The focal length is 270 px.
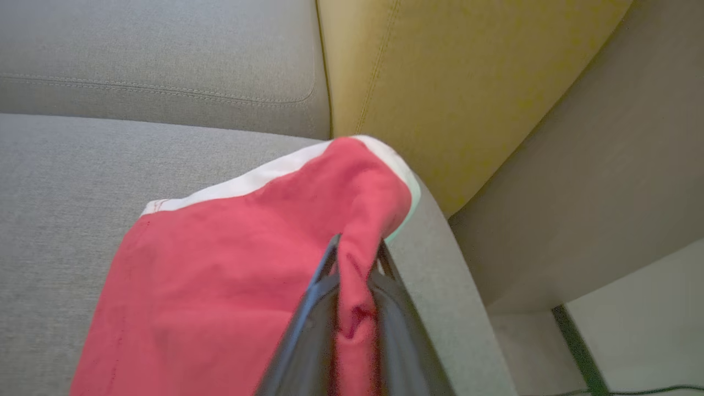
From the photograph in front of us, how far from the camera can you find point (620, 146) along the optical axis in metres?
0.324

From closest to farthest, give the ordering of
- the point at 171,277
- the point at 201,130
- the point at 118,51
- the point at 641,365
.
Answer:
the point at 171,277 < the point at 201,130 < the point at 118,51 < the point at 641,365

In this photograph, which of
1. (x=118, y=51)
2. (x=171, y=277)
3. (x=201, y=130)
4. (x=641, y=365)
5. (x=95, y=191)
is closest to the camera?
(x=171, y=277)

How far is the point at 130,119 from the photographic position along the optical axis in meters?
0.345

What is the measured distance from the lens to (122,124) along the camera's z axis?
0.837 ft

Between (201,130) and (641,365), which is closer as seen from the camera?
(201,130)

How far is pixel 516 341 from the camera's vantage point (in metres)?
0.583

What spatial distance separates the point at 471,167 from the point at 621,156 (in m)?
0.196

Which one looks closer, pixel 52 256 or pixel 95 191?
pixel 52 256

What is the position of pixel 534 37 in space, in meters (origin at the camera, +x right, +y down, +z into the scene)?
(0.207, -0.208, 0.298)

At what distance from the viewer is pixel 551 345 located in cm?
59.8

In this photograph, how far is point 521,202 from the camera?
18.16 inches

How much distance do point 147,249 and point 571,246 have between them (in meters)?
0.495

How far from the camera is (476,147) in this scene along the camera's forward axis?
43.1 centimetres

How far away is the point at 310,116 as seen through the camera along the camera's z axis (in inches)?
16.67

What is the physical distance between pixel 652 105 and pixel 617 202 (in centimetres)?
11.6

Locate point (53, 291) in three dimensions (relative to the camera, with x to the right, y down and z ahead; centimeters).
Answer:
(-16.8, 4.0, 14.4)

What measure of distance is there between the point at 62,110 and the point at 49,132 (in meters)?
0.157

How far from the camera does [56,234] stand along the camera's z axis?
0.164 meters

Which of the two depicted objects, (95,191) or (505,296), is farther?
(505,296)

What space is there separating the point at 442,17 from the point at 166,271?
1.110 ft

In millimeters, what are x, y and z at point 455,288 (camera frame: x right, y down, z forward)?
(89, 60, 235)

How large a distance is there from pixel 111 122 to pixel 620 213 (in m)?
0.582
